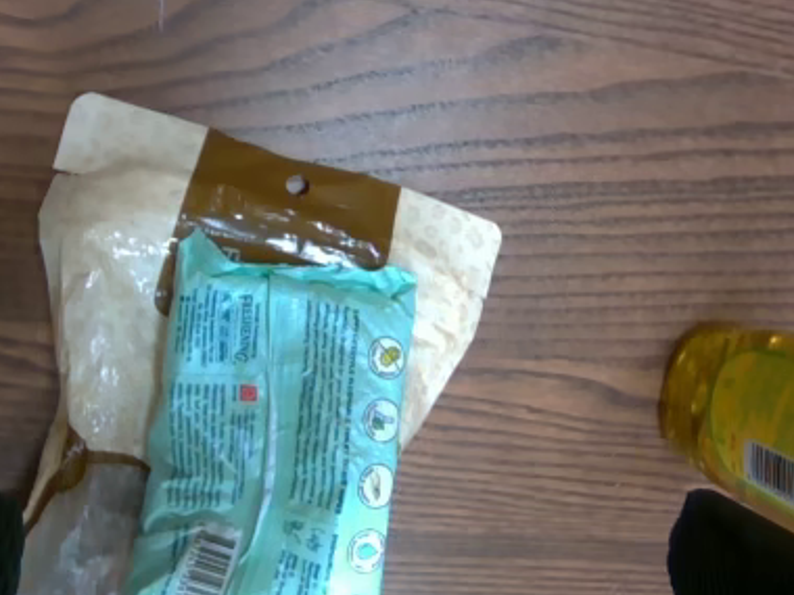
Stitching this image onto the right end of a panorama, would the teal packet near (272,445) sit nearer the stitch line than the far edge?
yes
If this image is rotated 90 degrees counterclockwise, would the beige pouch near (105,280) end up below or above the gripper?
below
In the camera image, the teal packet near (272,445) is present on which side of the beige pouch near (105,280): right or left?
right
